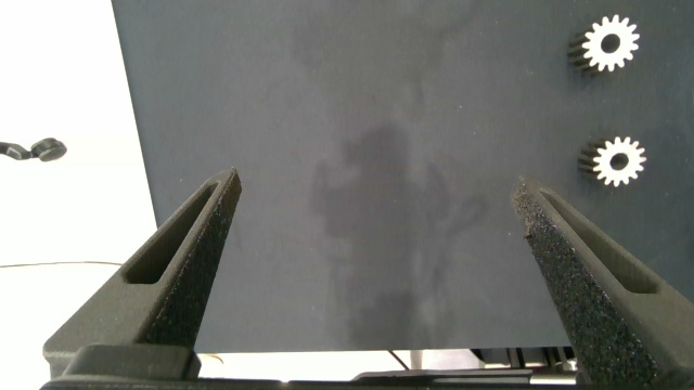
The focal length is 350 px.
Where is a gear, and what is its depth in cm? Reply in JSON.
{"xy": [611, 160], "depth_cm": 30.8}
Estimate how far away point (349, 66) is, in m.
0.328
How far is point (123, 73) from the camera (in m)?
0.350
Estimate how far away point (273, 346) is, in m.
0.397
